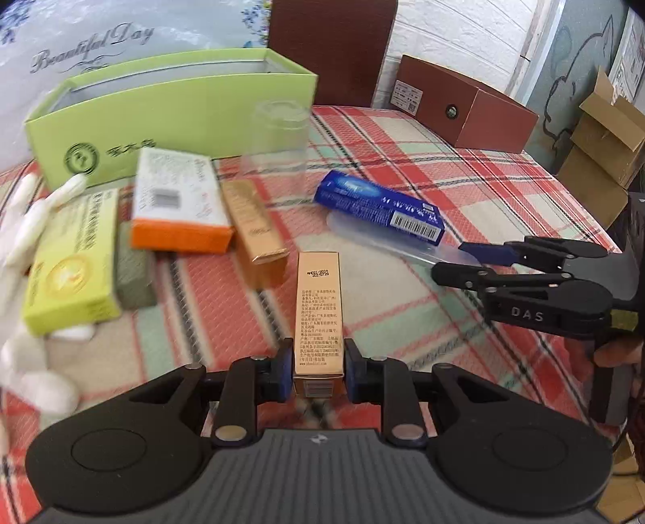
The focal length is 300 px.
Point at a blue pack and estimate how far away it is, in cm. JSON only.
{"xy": [368, 200], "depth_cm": 23.6}
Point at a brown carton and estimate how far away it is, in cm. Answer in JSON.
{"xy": [319, 306], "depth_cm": 15.1}
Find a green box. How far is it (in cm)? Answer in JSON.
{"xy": [193, 100], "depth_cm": 21.4}
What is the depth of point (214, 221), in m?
0.19
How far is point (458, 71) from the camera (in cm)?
51.5
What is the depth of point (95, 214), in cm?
17.4
